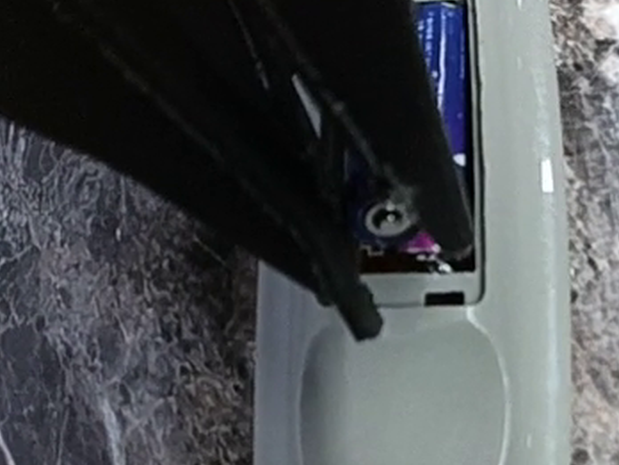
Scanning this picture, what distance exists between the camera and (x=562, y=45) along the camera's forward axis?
0.107m

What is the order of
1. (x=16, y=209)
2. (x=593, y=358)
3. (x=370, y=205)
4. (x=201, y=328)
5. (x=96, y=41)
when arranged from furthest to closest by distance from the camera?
(x=16, y=209) > (x=201, y=328) > (x=593, y=358) > (x=370, y=205) > (x=96, y=41)

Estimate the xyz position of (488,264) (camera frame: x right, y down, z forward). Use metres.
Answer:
(0.025, 0.004, 0.082)

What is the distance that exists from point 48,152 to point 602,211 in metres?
0.121

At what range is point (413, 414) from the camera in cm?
8.0

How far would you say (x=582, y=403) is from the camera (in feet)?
0.304

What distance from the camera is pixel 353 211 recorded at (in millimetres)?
70

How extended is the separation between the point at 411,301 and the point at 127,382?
0.065 m

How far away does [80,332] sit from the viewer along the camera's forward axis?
0.123 m

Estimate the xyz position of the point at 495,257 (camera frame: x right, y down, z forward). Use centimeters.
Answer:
(2.6, 0.3, 8.2)

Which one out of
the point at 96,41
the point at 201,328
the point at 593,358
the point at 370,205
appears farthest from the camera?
the point at 201,328

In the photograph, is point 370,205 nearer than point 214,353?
Yes

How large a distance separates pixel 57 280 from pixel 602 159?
0.114m

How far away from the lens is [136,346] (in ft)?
0.389

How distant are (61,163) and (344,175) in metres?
0.092

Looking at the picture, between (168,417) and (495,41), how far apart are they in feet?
0.295

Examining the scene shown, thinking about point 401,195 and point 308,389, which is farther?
point 308,389

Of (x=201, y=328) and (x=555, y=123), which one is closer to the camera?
(x=555, y=123)

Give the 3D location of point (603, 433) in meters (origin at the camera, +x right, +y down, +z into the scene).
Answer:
(0.049, 0.034, 0.090)

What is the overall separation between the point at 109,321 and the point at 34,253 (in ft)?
0.090

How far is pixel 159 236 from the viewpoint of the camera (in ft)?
0.401

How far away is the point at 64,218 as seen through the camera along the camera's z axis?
13.1 cm

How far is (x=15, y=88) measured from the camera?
3.7 centimetres
